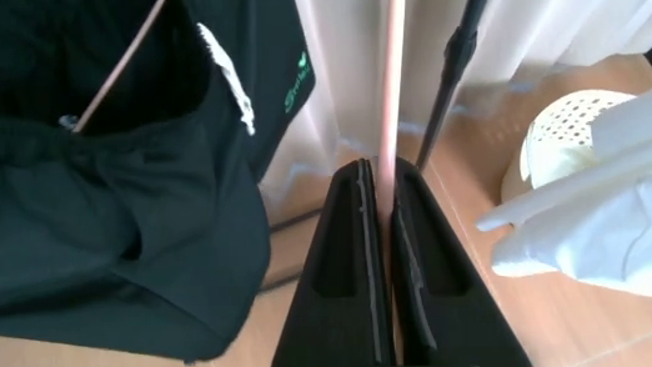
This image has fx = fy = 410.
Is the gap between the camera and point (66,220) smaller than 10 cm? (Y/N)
N
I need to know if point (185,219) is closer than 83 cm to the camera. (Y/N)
Y
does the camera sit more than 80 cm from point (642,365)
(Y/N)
Y
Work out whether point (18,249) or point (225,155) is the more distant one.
Point (225,155)
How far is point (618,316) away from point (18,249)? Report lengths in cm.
136.2 cm
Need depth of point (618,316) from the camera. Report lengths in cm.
110.0 cm
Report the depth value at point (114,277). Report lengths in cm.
33.1 cm
